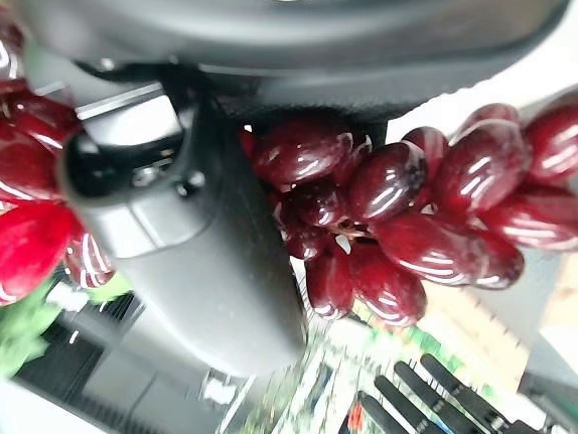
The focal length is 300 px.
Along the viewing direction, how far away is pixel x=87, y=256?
10.0 centimetres
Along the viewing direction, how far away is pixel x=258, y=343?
8.2 centimetres
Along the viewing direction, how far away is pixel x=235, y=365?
8.8 centimetres
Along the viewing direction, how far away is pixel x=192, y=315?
7.0 centimetres
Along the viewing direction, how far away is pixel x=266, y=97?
6.5 centimetres
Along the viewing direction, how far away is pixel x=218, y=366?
8.8 centimetres
